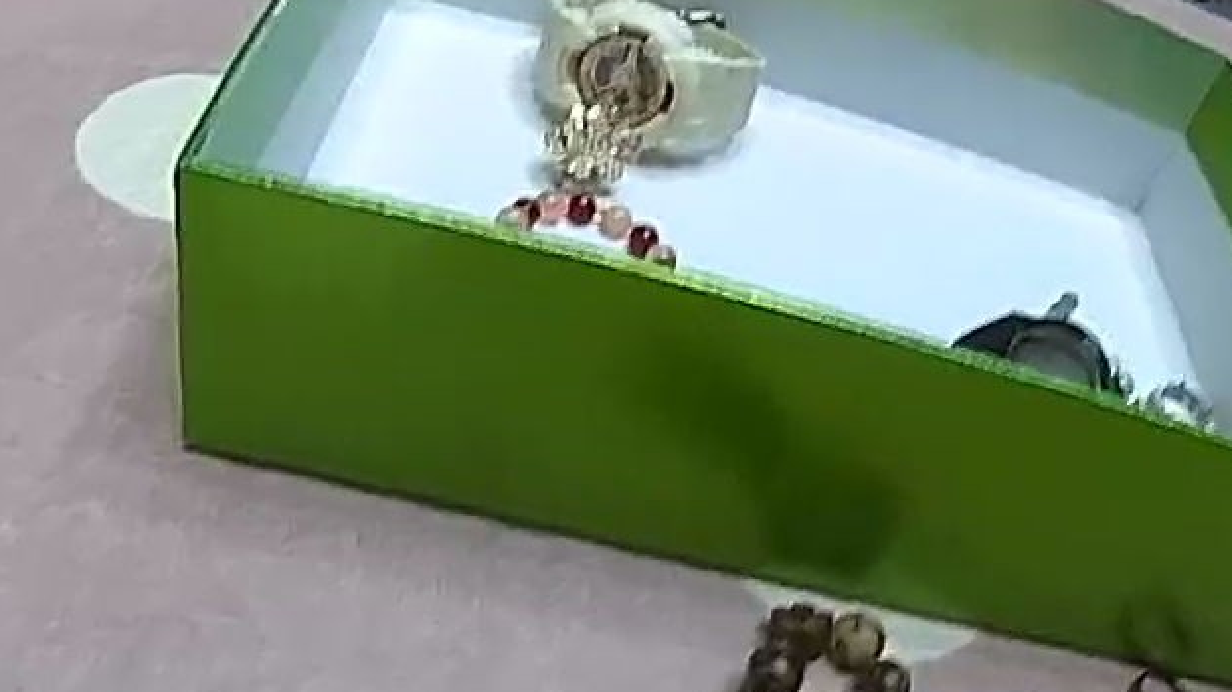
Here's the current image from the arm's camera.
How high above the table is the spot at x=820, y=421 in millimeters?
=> 50
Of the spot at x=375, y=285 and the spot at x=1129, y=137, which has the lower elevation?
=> spot at x=1129, y=137
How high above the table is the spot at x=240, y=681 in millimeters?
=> 0
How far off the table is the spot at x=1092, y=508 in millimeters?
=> 47
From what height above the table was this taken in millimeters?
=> 198
